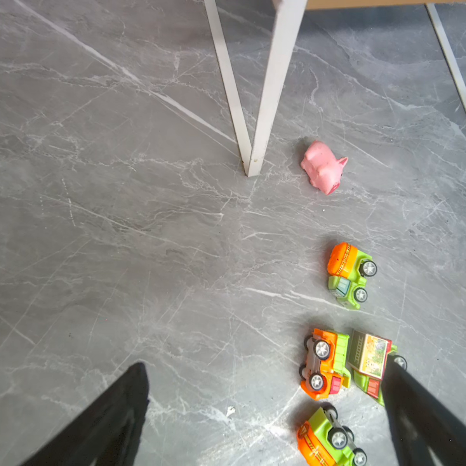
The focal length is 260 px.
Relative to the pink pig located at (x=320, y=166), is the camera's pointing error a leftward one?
yes
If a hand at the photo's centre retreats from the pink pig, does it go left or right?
left
